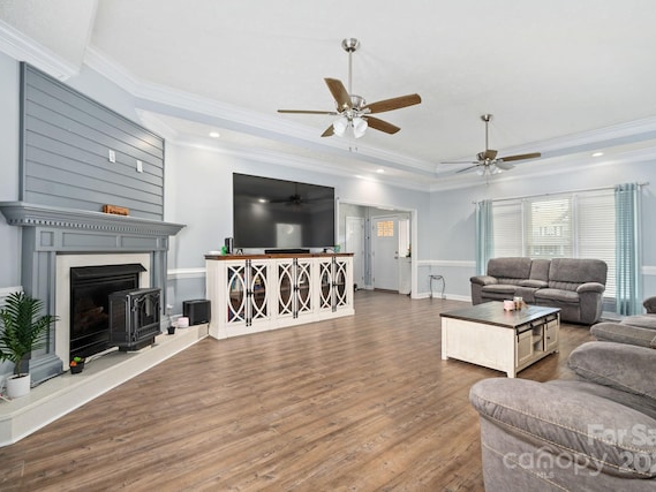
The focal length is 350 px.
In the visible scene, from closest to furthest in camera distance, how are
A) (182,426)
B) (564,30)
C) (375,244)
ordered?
(182,426), (564,30), (375,244)

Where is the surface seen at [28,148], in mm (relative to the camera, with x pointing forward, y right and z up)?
(2657, -2244, 735)

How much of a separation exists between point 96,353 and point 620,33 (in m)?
5.34

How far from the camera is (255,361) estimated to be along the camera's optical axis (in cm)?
355

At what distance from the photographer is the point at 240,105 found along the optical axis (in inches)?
170

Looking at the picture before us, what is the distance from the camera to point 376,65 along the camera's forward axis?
10.9 feet

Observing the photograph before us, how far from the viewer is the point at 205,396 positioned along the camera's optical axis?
2725mm

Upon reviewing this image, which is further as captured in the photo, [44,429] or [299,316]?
[299,316]

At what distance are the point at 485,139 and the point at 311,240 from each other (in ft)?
10.6

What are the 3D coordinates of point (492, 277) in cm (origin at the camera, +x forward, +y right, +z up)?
(653, 317, -60)

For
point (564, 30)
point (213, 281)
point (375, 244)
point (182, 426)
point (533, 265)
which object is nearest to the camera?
point (182, 426)

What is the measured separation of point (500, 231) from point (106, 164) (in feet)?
22.0

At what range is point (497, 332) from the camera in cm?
311

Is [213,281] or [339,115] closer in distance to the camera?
[339,115]

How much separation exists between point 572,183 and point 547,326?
374 centimetres

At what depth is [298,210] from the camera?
563 cm

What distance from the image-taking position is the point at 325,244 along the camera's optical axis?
5953mm

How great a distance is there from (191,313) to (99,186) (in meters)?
1.81

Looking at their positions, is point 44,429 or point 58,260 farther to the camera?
point 58,260

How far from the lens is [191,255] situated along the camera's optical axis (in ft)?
15.5

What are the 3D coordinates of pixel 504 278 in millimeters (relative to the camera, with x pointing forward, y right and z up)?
(6408, 3329, -608)

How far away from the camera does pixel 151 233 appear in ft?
12.6

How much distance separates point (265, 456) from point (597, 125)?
5.86 m
